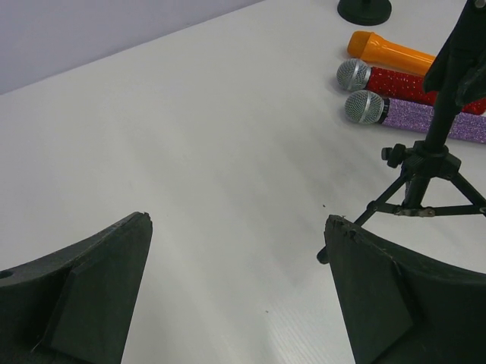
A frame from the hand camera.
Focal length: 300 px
Relative to the gripper, the mic near (355, 75) is on the right.
The forward distance from the fingertips along the tool axis to the mic near (355, 75) is 0.350 meters.
